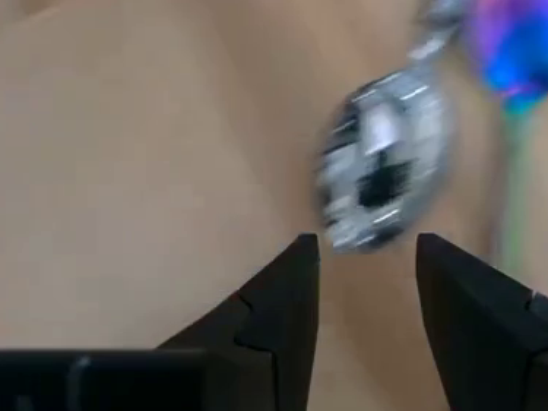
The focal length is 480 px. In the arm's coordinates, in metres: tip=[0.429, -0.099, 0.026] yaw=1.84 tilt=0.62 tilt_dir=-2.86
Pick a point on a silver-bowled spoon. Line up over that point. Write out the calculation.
Silver-bowled spoon: at (380, 177)
Where the gripper would land: (367, 260)
Error right in the image: about 0.004 m
Error up in the image: about 0.024 m
Image right, in the arm's axes = (cos(yaw), sin(yaw)) = (cos(1.84), sin(1.84)) = (-0.266, 0.964)
Image up, in the arm's axes = (-sin(yaw), cos(yaw)) = (-0.964, -0.266)
Move = error right * image right + error up * image up = 0.004 * (-0.266, 0.964) + 0.024 * (-0.964, -0.266) = (-0.024, -0.003) m
New position = tip + move = (0.429, -0.099) + (-0.024, -0.003) = (0.405, -0.102) m
Length of the move = sqrt((-0.024)^2 + (-0.003)^2) = 0.024 m
Lined up to begin with (within 0.02 m)? 0.024 >= 0.02, so no
